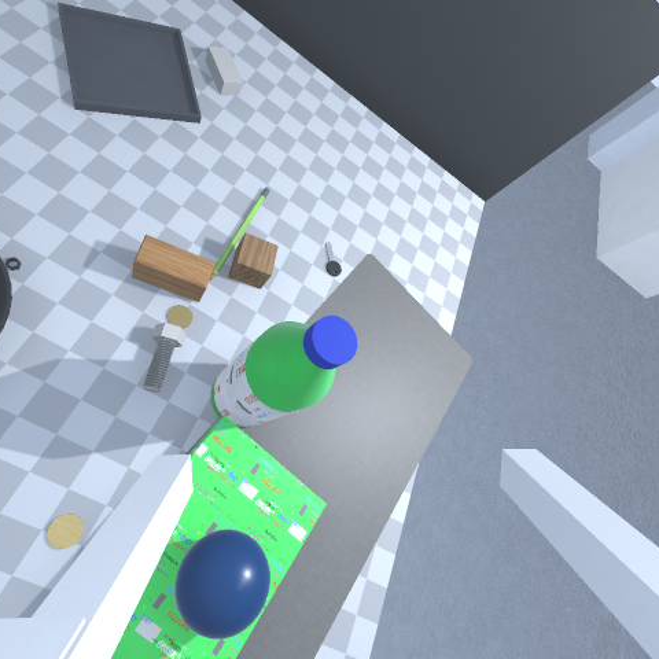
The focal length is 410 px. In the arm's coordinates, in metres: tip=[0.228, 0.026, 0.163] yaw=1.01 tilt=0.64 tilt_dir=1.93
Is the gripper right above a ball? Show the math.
Ball: pixel (223, 584)
Where the gripper would land if lowered straight down: (208, 472)
Error right in the picture ≈ 0.001 m
Error up in the picture ≈ -0.069 m
Picture right, in the arm's axes = (cos(yaw), sin(yaw)) = (cos(1.01), sin(1.01)) = (0.532, 0.847)
Picture up, in the arm's axes = (-sin(yaw), cos(yaw)) = (-0.847, 0.532)
Move = error right · picture right + error up · picture up = 0.001 · (0.532, 0.847) + (-0.069) · (-0.847, 0.532) = (0.059, -0.036) m
Goal = tip + move = (0.228, 0.026) + (0.059, -0.036) = (0.287, -0.010) m
Length of the move = √(0.059² + (-0.036)²) = 0.069 m
Lined up (within 0.02 m)? 0.069 ≥ 0.02, so no
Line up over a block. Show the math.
Block: pixel (172, 268)
Where the gripper would land if lowered straight down: (208, 472)
Error right in the picture ≈ -0.047 m
Error up in the picture ≈ 0.176 m
Picture right, in the arm's axes = (cos(yaw), sin(yaw)) = (cos(1.01), sin(1.01)) = (0.532, 0.847)
Picture up, in the arm's axes = (-sin(yaw), cos(yaw)) = (-0.847, 0.532)
Move = error right · picture right + error up · picture up = -0.047 · (0.532, 0.847) + 0.176 · (-0.847, 0.532) = (-0.174, 0.054) m
Goal = tip + move = (0.228, 0.026) + (-0.174, 0.054) = (0.054, 0.080) m
Length of the move = √((-0.174)² + 0.054²) = 0.182 m
Lined up already (within 0.02 m)? 0.182 ≥ 0.02, so no
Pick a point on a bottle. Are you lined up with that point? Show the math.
Bottle: pixel (283, 371)
Where the gripper would land if lowered straight down: (208, 472)
Error right in the picture ≈ 0.017 m
Error up in the picture ≈ 0.059 m
Picture right, in the arm's axes = (cos(yaw), sin(yaw)) = (cos(1.01), sin(1.01)) = (0.532, 0.847)
Picture up, in the arm's axes = (-sin(yaw), cos(yaw)) = (-0.847, 0.532)
Move = error right · picture right + error up · picture up = 0.017 · (0.532, 0.847) + 0.059 · (-0.847, 0.532) = (-0.041, 0.046) m
Goal = tip + move = (0.228, 0.026) + (-0.041, 0.046) = (0.187, 0.072) m
Length of the move = √((-0.041)² + 0.046²) = 0.062 m
Lined up (within 0.02 m)? 0.062 ≥ 0.02, so no
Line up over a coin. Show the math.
Coin: pixel (65, 530)
Where the gripper would land if lowered straight down: (208, 472)
Error right in the picture ≈ -0.100 m
Error up in the picture ≈ -0.040 m
Picture right, in the arm's axes = (cos(yaw), sin(yaw)) = (cos(1.01), sin(1.01)) = (0.532, 0.847)
Picture up, in the arm's axes = (-sin(yaw), cos(yaw)) = (-0.847, 0.532)
Move = error right · picture right + error up · picture up = -0.100 · (0.532, 0.847) + (-0.040) · (-0.847, 0.532) = (-0.019, -0.106) m
Goal = tip + move = (0.228, 0.026) + (-0.019, -0.106) = (0.209, -0.080) m
Length of the move = √((-0.019)² + (-0.106)²) = 0.108 m
Lined up already (within 0.02 m)? 0.108 ≥ 0.02, so no
